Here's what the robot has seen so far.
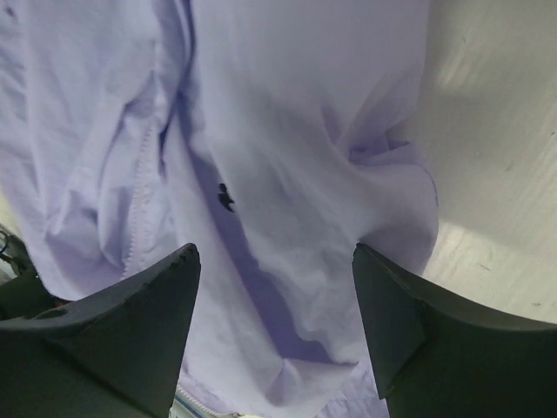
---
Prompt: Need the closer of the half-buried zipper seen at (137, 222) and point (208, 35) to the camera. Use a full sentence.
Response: Of the two, the half-buried zipper seen at (137, 222) and point (208, 35), the one nearest the camera is point (208, 35).

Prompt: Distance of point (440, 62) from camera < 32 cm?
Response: Yes.

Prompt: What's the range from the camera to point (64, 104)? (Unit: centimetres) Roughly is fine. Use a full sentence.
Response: The distance between the lens and point (64, 104) is 22 cm.

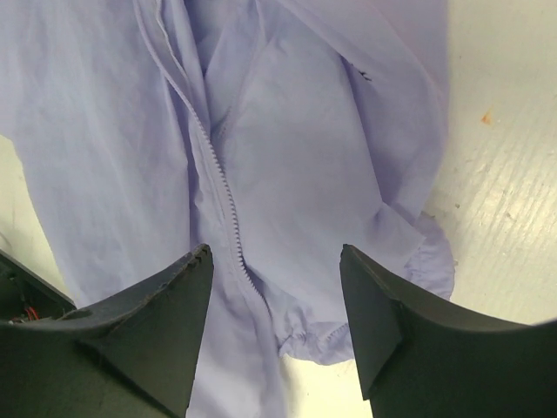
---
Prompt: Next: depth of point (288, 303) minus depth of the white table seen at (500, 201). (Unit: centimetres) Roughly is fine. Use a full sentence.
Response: Taking the white table seen at (500, 201) as the reference, point (288, 303) is farther away by 5 cm.

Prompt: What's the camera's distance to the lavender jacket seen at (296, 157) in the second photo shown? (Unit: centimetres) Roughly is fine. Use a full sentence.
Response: The lavender jacket seen at (296, 157) in the second photo shown is at a depth of 22 cm.

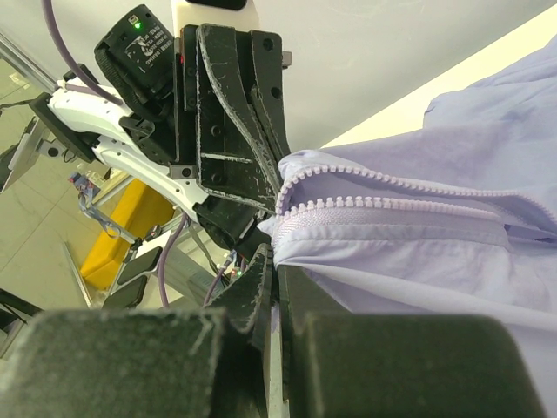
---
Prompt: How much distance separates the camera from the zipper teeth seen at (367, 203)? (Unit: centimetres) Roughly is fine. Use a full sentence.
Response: Seen from the camera, the zipper teeth seen at (367, 203) lies at a depth of 13 cm.

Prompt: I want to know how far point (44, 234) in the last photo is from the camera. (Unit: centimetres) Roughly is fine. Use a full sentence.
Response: As far as I can tell, point (44, 234) in the last photo is 264 cm from the camera.

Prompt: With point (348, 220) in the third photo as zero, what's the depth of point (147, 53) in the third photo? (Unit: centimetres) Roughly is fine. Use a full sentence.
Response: How much farther point (147, 53) in the third photo is than point (348, 220) in the third photo from the camera: 13 cm.

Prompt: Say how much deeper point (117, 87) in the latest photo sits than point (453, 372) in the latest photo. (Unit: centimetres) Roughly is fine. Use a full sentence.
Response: How much farther point (117, 87) in the latest photo is than point (453, 372) in the latest photo from the camera: 24 cm.

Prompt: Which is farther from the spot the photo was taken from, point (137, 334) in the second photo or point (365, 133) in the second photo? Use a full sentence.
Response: Out of point (137, 334) in the second photo and point (365, 133) in the second photo, the one further from the camera is point (365, 133) in the second photo.

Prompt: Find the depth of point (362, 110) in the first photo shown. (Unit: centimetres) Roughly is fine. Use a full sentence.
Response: Seen from the camera, point (362, 110) in the first photo shown lies at a depth of 13 cm.

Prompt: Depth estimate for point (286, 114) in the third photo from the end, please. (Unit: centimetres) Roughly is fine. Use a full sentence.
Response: The photo places point (286, 114) in the third photo from the end at a depth of 14 cm.

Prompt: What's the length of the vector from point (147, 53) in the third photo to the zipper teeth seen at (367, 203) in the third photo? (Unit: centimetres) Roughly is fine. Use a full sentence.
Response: Point (147, 53) in the third photo and the zipper teeth seen at (367, 203) in the third photo sit about 22 cm from each other.

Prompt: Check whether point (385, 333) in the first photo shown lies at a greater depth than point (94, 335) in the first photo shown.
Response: Yes.

